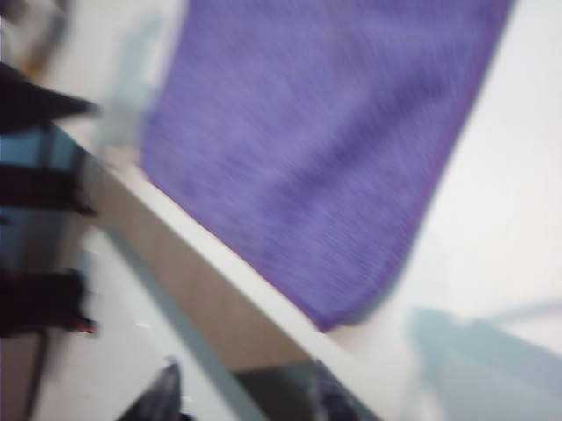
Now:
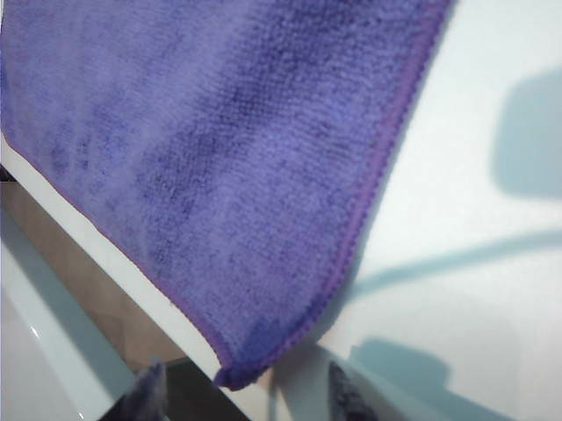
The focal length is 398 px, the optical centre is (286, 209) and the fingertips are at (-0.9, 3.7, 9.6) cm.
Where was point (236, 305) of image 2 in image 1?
[322, 286]
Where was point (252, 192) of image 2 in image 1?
[339, 209]
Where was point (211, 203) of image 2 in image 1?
[310, 217]
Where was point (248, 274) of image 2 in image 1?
[333, 264]
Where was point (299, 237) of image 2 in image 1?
[370, 237]
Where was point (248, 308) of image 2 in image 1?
[331, 287]
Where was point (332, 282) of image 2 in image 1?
[392, 264]
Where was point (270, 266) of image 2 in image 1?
[348, 257]
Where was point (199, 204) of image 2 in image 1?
[302, 218]
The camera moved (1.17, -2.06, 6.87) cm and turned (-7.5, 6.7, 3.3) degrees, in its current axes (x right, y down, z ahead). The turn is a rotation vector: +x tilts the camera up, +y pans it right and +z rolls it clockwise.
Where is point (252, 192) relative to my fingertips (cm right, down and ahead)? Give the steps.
Match in image 1: (339, 209)
Lens distortion: small
With the camera's turn undone = (339, 209) rotated by (7.5, -6.7, -3.3) degrees = (291, 155)
Disparity in x = 291 − 252 = 39 px
Pixels from centre = 291 − 286 = 5 px
Depth = (focal length × move right − pixels from centre × move ahead) ÷ disparity = (398 × 1.17 − 5 × 6.87) ÷ 39 = (465.66 − 34.35) ÷ 39 = 431.31 ÷ 39 = 11.1 cm
Right of the camera = (x − centre x) × depth ÷ focal length = (252 − 286) × 11.1 ÷ 398 = -0.9 cm
Down from the camera = (y − centre y) × depth ÷ focal length = (192 − 209) × 11.1 ÷ 398 = -0.5 cm
From the fingertips = (right, down, depth) − fingertips = (-0.9, -0.5, 11.1) − (-0.9, 3.7, 9.6) = (0.0, -4.2, 1.5) cm
Between the fingers? no
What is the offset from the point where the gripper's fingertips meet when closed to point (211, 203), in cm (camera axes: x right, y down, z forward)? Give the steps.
Match in image 1: (310, 217)
Lens distortion: small
With the camera's turn undone = (310, 217) rotated by (7.5, -6.7, -3.3) degrees = (262, 165)
Disparity in x = 262 − 211 = 51 px
Pixels from centre = 262 − 286 = -24 px
Depth = (focal length × move right − pixels from centre × move ahead) ÷ disparity = (398 × 1.17 − (-24) × 6.87) ÷ 51 = (465.66 − (-164.88)) ÷ 51 = 630.54 ÷ 51 = 12.4 cm
Right of the camera = (x − centre x) × depth ÷ focal length = (211 − 286) × 12.4 ÷ 398 = -2.3 cm
Down from the camera = (y − centre y) × depth ÷ focal length = (203 − 209) × 12.4 ÷ 398 = -0.2 cm
From the fingertips = (right, down, depth) − fingertips = (-2.3, -0.2, 12.4) − (-0.9, 3.7, 9.6) = (-1.4, -3.9, 2.8) cm
Between the fingers? no
